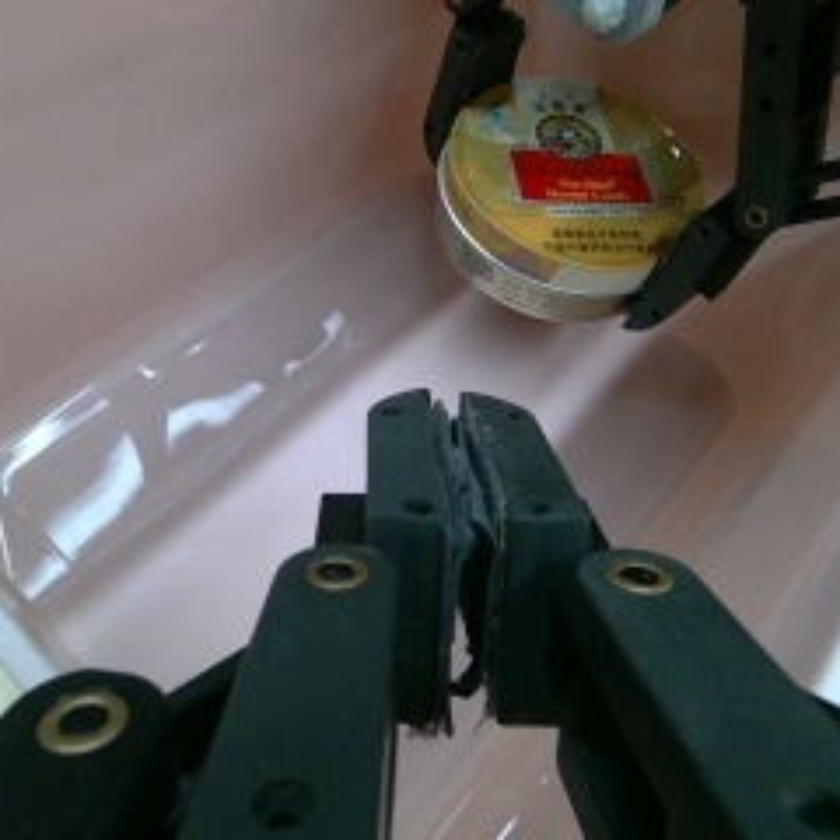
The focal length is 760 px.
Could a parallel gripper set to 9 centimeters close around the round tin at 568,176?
yes
